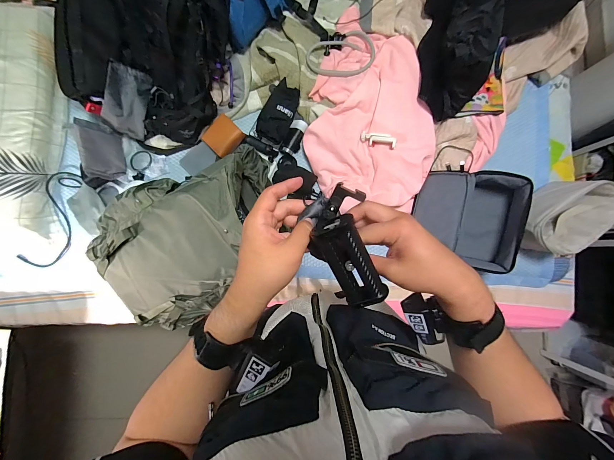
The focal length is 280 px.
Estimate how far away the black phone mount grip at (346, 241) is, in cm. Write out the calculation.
Opposite edges: (339, 183), (369, 306)
Physical size ≈ 14.6 cm
Size in pixels = √((369 − 339)² + (306 − 183)²) = 127 px
Depth = focal length × physical size ÷ size in pixels = 280 × 14.6 ÷ 127 = 32.2 cm
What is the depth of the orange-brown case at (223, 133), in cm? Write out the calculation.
Opposite edges: (210, 124), (235, 148)
Physical size ≈ 10.5 cm
Size in pixels = √((235 − 210)² + (148 − 124)²) = 35 px
Depth = focal length × physical size ÷ size in pixels = 280 × 10.5 ÷ 35 = 84.0 cm
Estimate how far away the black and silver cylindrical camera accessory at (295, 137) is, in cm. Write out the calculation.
Opposite edges: (302, 120), (288, 153)
Physical size ≈ 11.2 cm
Size in pixels = √((302 − 288)² + (153 − 120)²) = 36 px
Depth = focal length × physical size ÷ size in pixels = 280 × 11.2 ÷ 36 = 87.1 cm
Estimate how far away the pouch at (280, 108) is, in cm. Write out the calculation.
Opposite edges: (292, 88), (264, 141)
Physical size ≈ 18.7 cm
Size in pixels = √((292 − 264)² + (141 − 88)²) = 60 px
Depth = focal length × physical size ÷ size in pixels = 280 × 18.7 ÷ 60 = 87.3 cm
